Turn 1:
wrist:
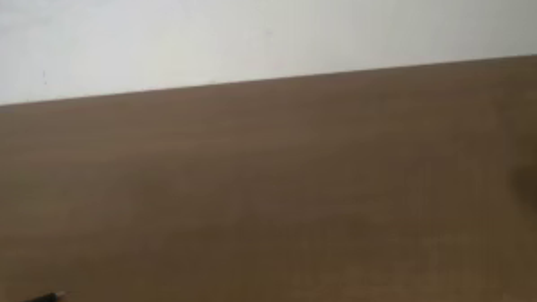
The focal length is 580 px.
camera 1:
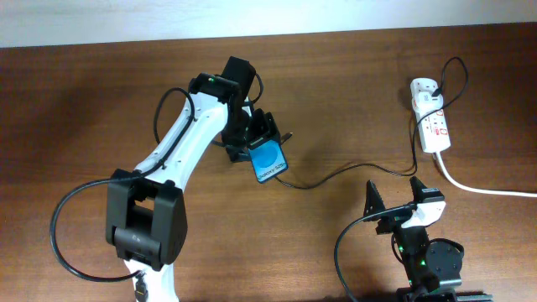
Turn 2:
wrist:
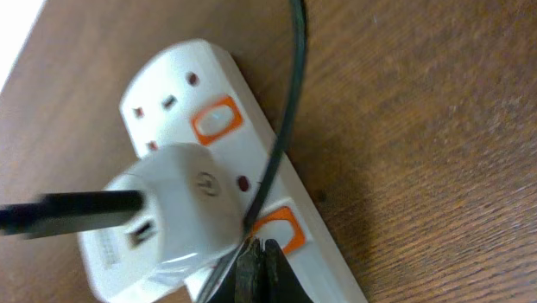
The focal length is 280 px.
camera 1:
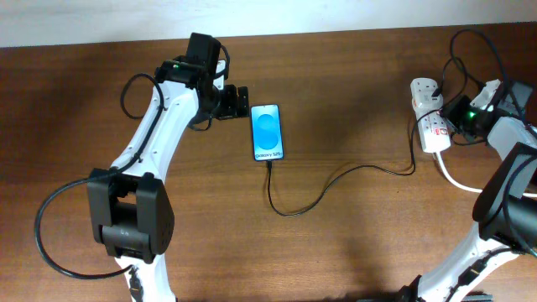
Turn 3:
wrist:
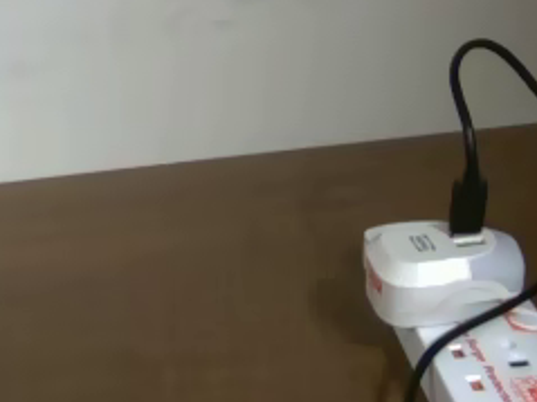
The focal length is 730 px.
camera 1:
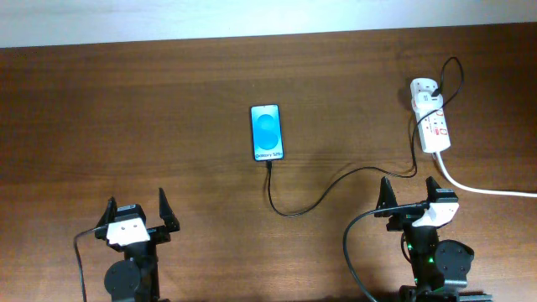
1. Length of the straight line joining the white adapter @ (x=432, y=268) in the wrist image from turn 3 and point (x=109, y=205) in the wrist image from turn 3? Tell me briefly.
Estimated: 28 cm.
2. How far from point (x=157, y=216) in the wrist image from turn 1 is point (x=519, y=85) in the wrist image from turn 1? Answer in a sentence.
They're about 34 cm apart.
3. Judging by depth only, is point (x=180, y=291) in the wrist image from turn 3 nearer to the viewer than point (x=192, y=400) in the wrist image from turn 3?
No.
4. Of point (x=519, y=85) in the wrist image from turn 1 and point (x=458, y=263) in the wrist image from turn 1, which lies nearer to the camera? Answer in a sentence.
It looks like point (x=458, y=263) in the wrist image from turn 1 is nearer.
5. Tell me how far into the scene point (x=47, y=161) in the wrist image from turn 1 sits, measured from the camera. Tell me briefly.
Roughly 54 cm.
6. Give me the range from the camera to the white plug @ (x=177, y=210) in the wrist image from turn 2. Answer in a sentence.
It's 9 cm away.
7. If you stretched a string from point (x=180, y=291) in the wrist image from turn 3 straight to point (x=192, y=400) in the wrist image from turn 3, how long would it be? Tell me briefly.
Roughly 10 cm.
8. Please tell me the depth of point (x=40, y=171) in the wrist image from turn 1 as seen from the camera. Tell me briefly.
53 cm, roughly.
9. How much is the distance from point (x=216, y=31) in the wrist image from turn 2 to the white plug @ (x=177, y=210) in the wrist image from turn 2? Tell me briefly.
Straight line: 11 cm.
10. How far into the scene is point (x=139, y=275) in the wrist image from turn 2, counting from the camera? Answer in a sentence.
That's 9 cm.
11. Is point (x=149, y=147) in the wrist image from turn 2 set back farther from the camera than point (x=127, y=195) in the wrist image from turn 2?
Yes.
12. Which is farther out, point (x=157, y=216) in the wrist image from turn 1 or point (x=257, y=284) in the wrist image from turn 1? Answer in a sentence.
Point (x=157, y=216) in the wrist image from turn 1 is the more distant one.
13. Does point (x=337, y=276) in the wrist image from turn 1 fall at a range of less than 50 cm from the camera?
Yes.
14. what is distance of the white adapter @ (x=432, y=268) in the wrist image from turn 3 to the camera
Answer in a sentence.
That's 36 cm.
